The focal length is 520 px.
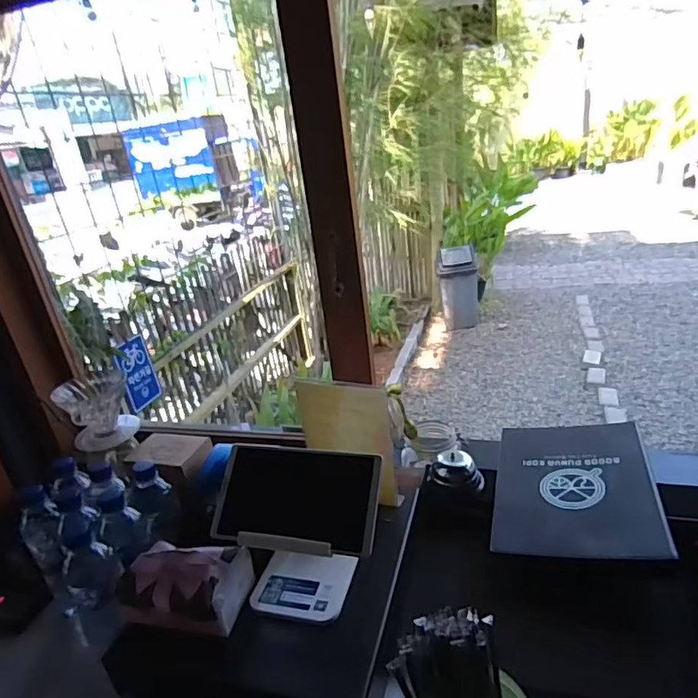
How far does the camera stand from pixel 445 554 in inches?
29.57

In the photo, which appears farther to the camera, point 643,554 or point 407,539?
point 407,539

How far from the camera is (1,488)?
3.183 ft

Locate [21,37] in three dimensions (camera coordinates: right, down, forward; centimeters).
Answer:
(-97.7, -92.7, 160.8)

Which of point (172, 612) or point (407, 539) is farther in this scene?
point (407, 539)

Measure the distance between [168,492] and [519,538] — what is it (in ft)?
1.712

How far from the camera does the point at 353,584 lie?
667 mm

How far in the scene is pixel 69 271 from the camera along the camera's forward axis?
2.418m

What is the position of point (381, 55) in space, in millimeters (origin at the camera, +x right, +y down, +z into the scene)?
(156, -1386, 2522)

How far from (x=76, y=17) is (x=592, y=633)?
7.966 feet

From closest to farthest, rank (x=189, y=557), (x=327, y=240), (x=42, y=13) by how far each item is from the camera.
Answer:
(x=189, y=557), (x=327, y=240), (x=42, y=13)

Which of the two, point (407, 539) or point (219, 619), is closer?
point (219, 619)

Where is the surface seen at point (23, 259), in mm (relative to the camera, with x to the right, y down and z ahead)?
(-603, -164, 979)

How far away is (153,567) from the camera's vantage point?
64.1cm

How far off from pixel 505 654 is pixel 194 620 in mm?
401

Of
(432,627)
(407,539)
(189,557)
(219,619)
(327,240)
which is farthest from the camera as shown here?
(327,240)

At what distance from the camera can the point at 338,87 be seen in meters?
0.730

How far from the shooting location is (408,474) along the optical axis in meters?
0.941

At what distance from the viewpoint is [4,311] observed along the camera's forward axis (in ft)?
3.229

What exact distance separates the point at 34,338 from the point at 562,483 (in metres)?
1.008

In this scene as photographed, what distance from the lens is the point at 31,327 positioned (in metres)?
1.020

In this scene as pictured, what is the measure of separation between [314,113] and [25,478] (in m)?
0.867

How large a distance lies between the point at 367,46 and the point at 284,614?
8.693ft
